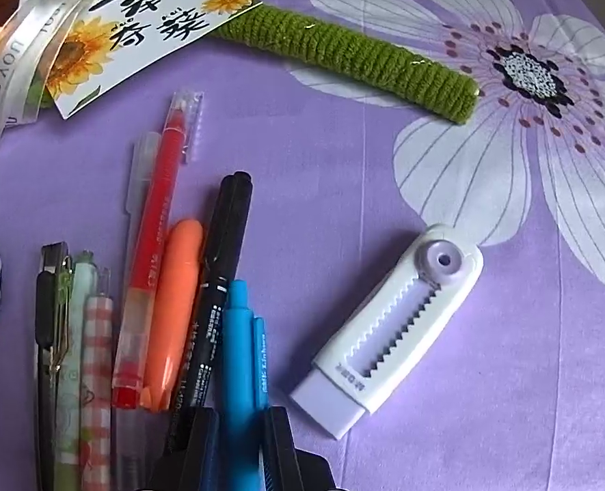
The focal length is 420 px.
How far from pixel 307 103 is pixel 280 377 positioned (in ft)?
0.398

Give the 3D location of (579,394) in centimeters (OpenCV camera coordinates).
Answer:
(10.2, 4.7, 12.1)

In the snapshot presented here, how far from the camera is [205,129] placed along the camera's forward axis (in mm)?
180

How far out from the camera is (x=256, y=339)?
127 millimetres

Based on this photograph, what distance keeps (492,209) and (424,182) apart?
3.0 centimetres

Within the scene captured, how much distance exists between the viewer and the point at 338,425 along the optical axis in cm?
11.1

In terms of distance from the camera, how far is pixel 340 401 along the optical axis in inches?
4.44

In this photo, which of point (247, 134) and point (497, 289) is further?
point (247, 134)

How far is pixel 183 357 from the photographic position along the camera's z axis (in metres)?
0.124

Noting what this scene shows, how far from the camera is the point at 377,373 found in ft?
0.375

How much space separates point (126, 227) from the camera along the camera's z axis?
15.6 cm

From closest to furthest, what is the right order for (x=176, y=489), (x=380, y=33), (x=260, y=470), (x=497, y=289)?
1. (x=176, y=489)
2. (x=260, y=470)
3. (x=497, y=289)
4. (x=380, y=33)

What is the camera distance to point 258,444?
11.1 centimetres

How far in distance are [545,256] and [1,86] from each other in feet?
0.837

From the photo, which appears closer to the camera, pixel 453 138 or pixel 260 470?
pixel 260 470

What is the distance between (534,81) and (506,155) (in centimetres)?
7.1

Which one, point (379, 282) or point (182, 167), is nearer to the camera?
point (379, 282)

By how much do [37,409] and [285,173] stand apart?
12.9 cm

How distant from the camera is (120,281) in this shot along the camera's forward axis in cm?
14.4

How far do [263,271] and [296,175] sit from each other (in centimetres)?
4.3

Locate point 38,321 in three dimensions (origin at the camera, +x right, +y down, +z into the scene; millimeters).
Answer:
(-94, 25, 128)

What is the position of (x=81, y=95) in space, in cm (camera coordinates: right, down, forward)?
(-9.7, -7.3, 16.6)

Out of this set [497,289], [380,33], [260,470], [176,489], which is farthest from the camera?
[380,33]
